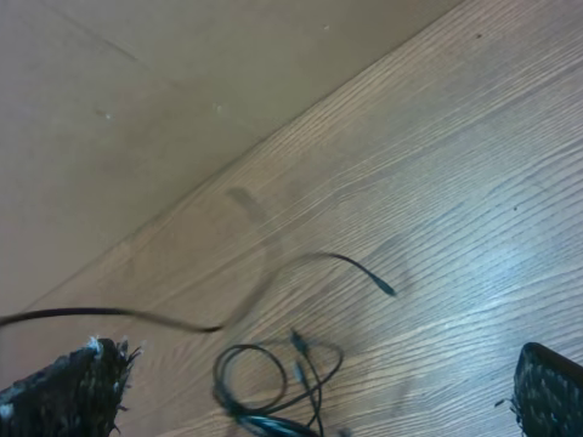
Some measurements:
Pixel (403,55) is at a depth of 563 millimeters.
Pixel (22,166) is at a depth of 579 millimeters.
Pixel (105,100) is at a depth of 516 millimeters.
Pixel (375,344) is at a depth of 512 millimeters.
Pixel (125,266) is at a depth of 826 millimeters.
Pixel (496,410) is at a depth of 422 millimeters.
